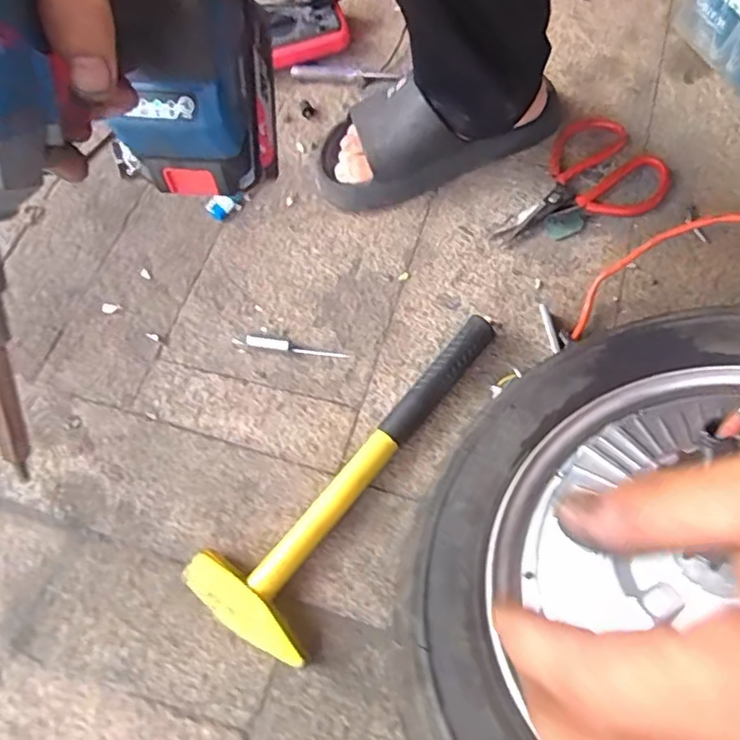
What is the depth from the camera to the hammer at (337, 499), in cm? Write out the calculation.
Opposite edges: (476, 316), (275, 658)
Actual size parallel to the image plane ≈ 32.7 cm
Apparent size = sqrt((476 - 275)^2 + (658 - 316)^2) = 397 px
Focal length ≈ 600 px
Distance = focal length * actual size / apparent size = 600 * 32.7 / 397 = 49.4 cm
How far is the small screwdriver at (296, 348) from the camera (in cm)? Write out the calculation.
Opposite edges: (243, 341), (349, 356)
Actual size parallel to the image plane ≈ 9.8 cm
Apparent size = sqrt((349 - 243)^2 + (356 - 341)^2) = 107 px
Distance = focal length * actual size / apparent size = 600 * 9.8 / 107 = 55.0 cm
